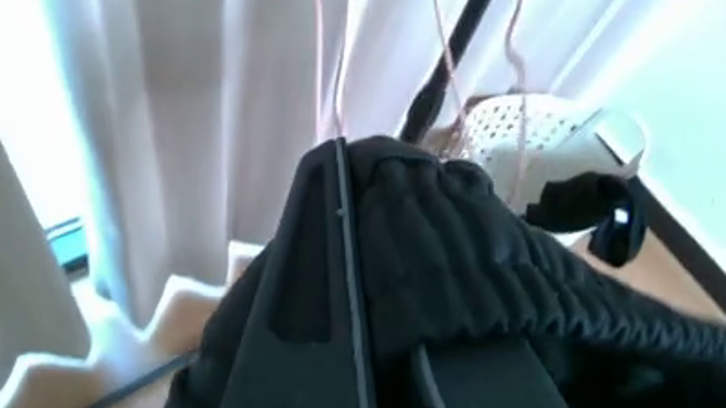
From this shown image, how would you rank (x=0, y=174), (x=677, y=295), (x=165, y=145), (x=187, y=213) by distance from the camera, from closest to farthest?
(x=0, y=174), (x=165, y=145), (x=187, y=213), (x=677, y=295)

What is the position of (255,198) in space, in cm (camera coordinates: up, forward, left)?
(1.1, 119.5, 22.0)

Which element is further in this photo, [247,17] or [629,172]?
[629,172]

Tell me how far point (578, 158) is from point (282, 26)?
961 mm

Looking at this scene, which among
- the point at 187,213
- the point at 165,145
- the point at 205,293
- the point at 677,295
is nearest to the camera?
the point at 165,145

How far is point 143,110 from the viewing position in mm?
765

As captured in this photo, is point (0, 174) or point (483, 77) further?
point (483, 77)

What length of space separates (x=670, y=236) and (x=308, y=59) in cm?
128.5

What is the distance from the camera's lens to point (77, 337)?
112.3 cm

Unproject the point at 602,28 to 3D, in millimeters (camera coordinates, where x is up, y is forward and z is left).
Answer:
(410, 1427, -554)

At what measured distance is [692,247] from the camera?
166.3cm

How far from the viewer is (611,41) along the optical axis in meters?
1.521

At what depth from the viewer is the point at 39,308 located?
97.2cm

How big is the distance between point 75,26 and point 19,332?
2.400 feet

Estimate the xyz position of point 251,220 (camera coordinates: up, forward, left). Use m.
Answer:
(-0.035, 1.274, 0.242)

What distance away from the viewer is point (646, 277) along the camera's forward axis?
1656 mm

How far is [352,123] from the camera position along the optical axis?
117.1 centimetres

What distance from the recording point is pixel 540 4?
1.158 meters

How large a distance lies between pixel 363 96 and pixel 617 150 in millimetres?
722

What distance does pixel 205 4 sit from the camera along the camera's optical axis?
62.4 cm

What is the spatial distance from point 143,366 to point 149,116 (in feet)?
2.133

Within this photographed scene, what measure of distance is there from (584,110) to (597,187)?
21.2 cm

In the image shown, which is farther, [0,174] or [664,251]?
[664,251]
